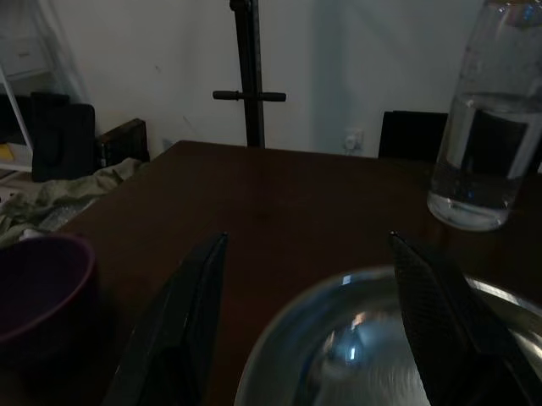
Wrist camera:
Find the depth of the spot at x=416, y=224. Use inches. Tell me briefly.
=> 14.1 in, roughly.
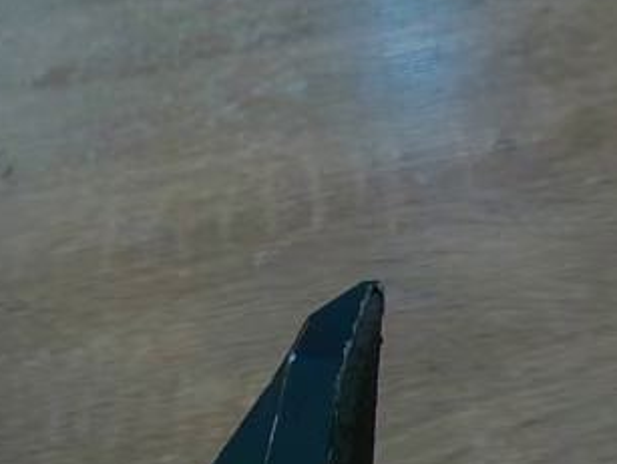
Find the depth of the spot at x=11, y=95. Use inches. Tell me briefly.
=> 12.2 in, roughly.
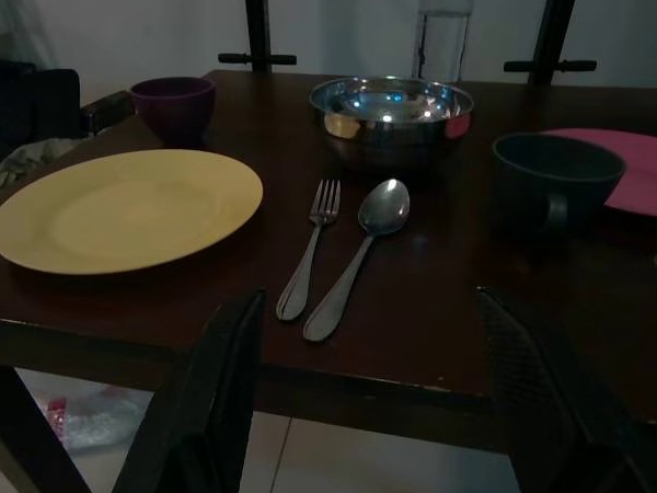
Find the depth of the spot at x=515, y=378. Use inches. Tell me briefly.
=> 3.4 in, roughly.
